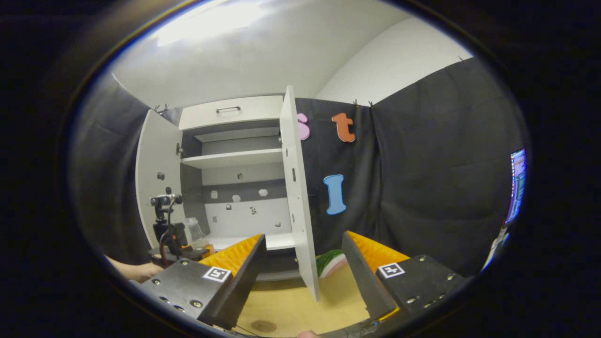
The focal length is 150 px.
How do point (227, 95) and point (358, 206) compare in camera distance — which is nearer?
point (358, 206)

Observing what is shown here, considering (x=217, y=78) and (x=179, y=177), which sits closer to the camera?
(x=179, y=177)

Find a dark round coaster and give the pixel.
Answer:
(263, 325)

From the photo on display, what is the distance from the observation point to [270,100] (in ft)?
2.102

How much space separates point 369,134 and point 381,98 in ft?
1.662

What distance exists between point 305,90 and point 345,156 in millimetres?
2146

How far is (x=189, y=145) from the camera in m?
0.596

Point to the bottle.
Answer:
(195, 233)

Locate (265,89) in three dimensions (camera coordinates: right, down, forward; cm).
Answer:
(-62.6, -166.6, 226.4)

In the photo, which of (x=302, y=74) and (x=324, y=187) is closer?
(x=324, y=187)

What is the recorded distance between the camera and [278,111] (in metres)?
0.638

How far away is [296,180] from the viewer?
386 mm

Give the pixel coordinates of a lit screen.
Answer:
(515, 188)

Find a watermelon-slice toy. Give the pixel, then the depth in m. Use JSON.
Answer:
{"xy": [331, 262], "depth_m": 0.715}

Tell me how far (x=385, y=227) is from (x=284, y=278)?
0.912 metres

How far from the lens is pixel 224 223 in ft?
2.504

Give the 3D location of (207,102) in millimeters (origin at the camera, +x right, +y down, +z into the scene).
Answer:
(-459, -389, 557)

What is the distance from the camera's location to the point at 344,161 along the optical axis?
3.580 feet

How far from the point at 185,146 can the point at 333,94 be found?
2.202m

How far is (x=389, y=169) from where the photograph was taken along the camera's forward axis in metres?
1.064

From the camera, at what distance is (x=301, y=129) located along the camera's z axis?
3.317 feet
